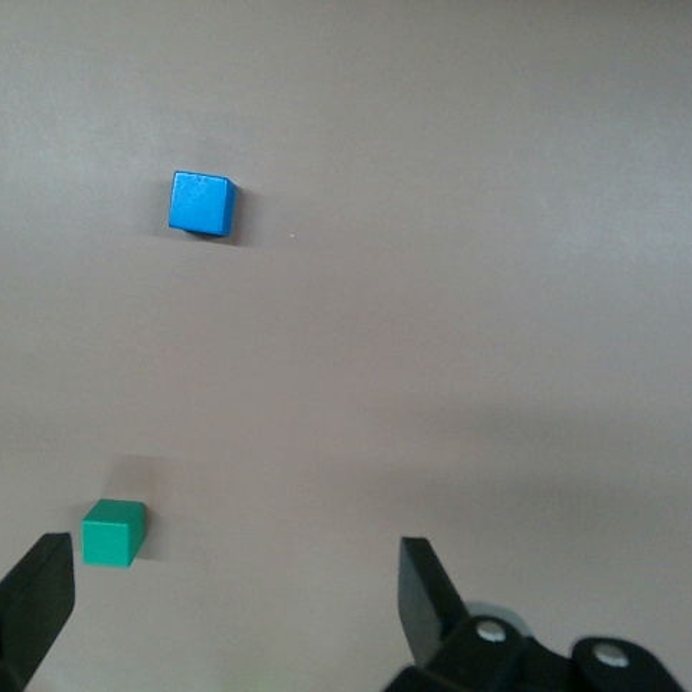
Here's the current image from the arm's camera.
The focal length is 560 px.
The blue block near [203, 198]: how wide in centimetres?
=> 5.6 cm
